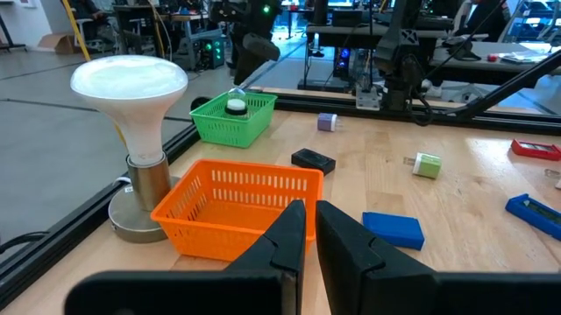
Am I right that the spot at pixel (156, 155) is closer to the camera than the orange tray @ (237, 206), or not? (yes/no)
Yes.
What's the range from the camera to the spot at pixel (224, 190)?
Around 35.0 cm.
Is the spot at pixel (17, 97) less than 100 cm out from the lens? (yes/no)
No.
